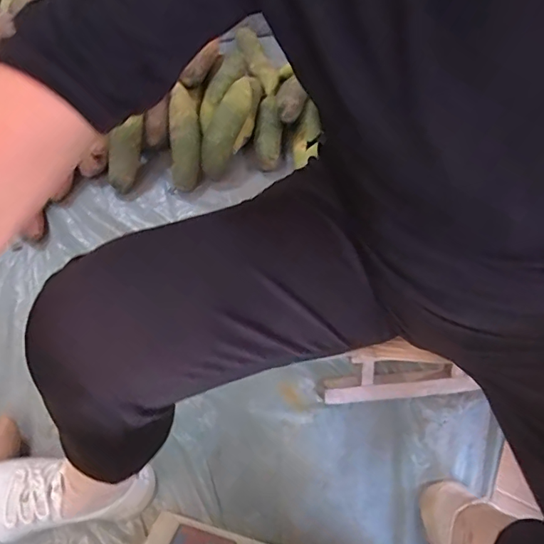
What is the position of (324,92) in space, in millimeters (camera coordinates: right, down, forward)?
(33, -114, 294)

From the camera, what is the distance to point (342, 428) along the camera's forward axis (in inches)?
26.80

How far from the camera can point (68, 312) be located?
294 mm

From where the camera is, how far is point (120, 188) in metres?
0.87

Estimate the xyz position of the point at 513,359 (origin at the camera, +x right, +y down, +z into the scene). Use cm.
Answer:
(20.3, 7.3, 38.8)

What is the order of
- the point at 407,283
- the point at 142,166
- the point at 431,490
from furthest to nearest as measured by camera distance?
the point at 142,166 → the point at 431,490 → the point at 407,283

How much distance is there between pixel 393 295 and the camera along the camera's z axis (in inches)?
16.26

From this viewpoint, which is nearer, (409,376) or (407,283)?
(407,283)

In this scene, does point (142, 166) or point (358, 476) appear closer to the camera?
point (358, 476)

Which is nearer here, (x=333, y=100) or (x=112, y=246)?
(x=333, y=100)

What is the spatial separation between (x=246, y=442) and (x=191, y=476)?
0.09 meters

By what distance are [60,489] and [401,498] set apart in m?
0.44

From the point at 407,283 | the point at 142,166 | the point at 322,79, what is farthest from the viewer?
the point at 142,166

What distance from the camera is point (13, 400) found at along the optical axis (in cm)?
69.5

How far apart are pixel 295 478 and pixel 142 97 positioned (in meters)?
0.53

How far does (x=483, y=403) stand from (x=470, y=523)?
8.55 inches

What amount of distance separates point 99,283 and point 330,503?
48.9 centimetres

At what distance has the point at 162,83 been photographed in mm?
354

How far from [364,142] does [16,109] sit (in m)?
0.23

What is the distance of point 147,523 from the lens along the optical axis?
0.61 metres

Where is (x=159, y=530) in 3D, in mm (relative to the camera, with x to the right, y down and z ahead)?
(-140, 321, 574)

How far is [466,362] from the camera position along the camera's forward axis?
1.415 ft

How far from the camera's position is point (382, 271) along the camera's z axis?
1.330 ft
